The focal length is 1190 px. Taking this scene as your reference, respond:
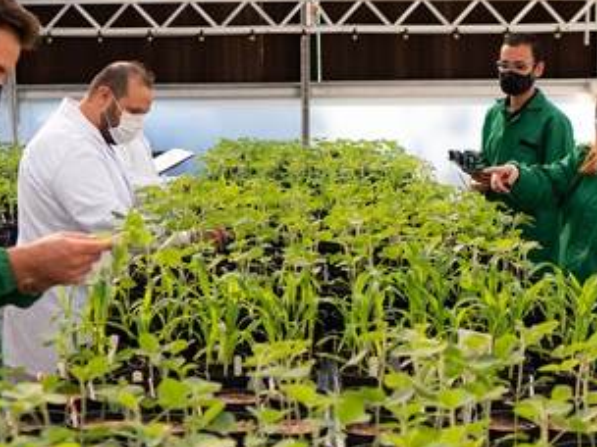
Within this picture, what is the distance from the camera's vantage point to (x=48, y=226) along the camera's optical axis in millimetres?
4591

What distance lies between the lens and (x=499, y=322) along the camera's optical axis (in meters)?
2.89

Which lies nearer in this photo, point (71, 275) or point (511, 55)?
point (71, 275)

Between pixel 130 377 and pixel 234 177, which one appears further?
pixel 234 177

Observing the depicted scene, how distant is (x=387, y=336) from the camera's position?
270cm

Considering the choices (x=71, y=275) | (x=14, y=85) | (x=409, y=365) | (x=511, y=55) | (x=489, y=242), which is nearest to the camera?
(x=71, y=275)

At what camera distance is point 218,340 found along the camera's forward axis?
3.05 meters

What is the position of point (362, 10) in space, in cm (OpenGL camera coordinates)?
(73, 242, -1350)

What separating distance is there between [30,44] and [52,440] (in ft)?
3.44

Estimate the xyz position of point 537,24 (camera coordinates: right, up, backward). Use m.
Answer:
(2.56, 2.14, -12.71)

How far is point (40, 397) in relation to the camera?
1.87 meters

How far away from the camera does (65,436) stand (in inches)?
75.4

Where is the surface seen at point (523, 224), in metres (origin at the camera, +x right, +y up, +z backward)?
(0.98, 0.00, -5.18)

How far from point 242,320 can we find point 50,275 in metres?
0.96

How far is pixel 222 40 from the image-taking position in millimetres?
13341

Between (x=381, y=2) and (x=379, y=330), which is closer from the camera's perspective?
(x=379, y=330)

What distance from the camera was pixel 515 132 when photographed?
5.59m

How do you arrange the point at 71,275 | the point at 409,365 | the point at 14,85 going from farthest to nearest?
the point at 14,85, the point at 409,365, the point at 71,275

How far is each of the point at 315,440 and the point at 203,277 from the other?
1145mm

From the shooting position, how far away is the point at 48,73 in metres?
13.5

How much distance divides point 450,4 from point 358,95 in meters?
1.43

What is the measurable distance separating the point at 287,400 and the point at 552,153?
306cm

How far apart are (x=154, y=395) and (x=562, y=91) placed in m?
11.4
